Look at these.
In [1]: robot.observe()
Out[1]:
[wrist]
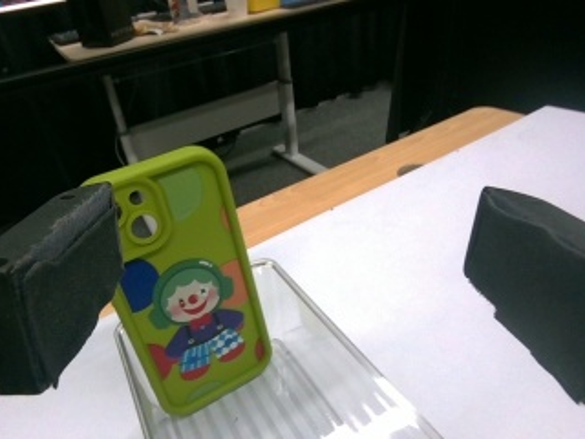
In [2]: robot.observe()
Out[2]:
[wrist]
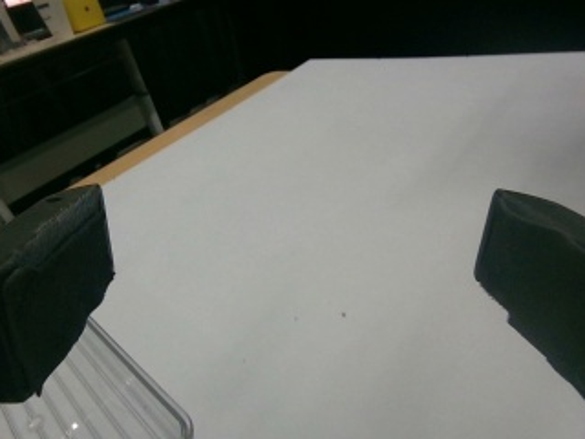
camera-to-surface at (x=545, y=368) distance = 19.1 cm
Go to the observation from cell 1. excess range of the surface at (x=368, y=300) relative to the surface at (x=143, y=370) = 9.4 cm
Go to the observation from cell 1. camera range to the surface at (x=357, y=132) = 216.4 cm
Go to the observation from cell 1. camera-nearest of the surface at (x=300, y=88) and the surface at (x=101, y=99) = the surface at (x=101, y=99)
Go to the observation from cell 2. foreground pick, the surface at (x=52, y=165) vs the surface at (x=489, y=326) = the surface at (x=489, y=326)
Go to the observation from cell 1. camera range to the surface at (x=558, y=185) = 42.2 cm
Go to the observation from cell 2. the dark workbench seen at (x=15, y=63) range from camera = 95.5 cm
